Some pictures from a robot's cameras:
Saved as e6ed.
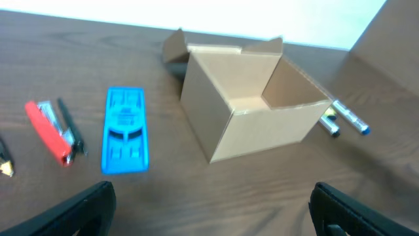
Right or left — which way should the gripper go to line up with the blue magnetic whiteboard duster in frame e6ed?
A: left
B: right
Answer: A
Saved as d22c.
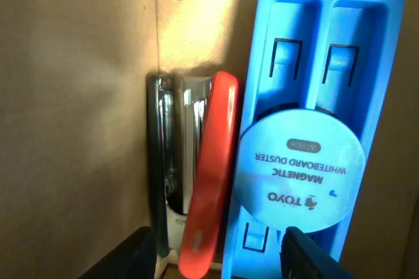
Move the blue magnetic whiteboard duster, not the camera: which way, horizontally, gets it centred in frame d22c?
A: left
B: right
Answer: A
